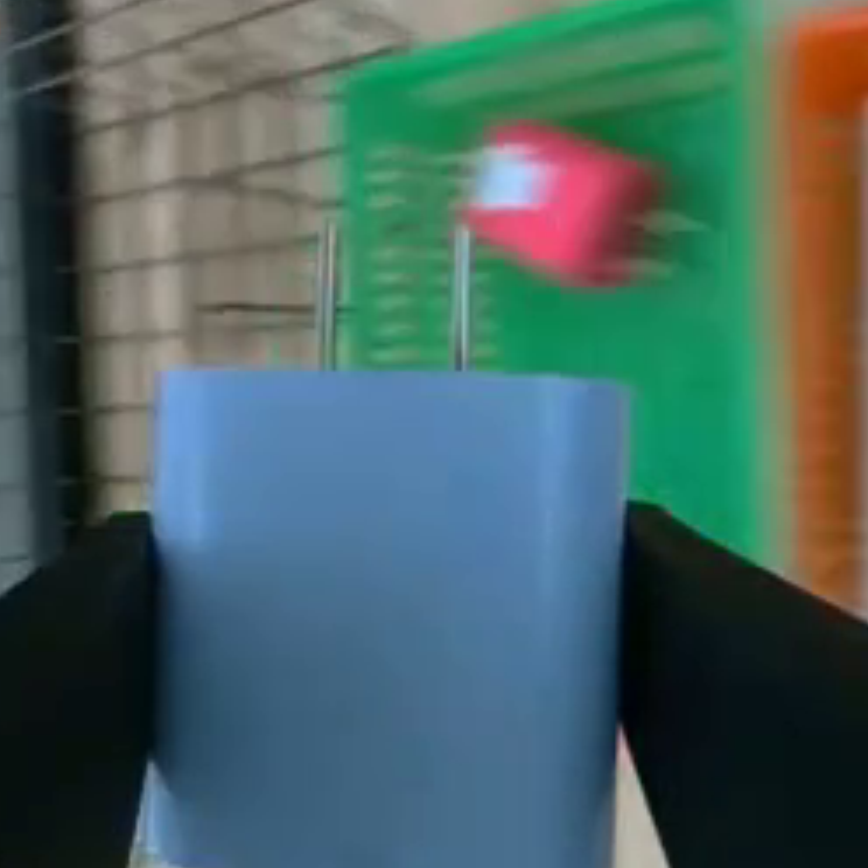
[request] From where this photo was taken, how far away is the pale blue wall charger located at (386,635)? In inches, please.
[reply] ~3.7 inches.
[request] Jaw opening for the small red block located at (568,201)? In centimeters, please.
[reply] ~4.4 centimeters.
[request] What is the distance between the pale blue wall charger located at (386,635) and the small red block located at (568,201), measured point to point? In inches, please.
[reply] ~8.2 inches.
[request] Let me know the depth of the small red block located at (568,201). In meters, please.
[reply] ~0.284 meters.
